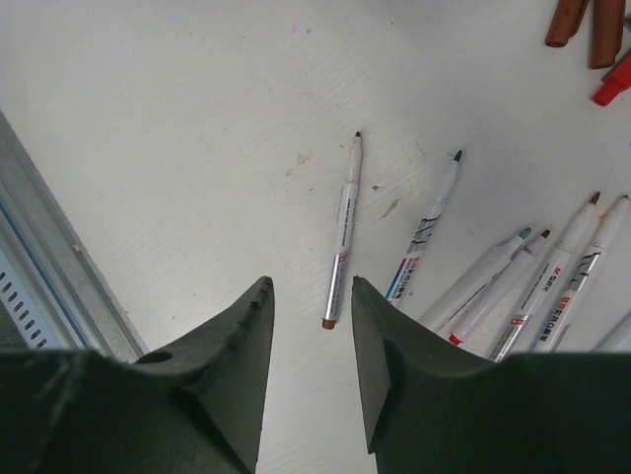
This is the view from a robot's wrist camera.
| camera distance difference the surface at (575, 131) vs the surface at (155, 457) | 6.5 inches. |
| the surface at (26, 63) observed depth | 12.5 inches. |
| direct distance the surface at (26, 63)–the metal frame rail at (44, 259) | 6.6 inches. |
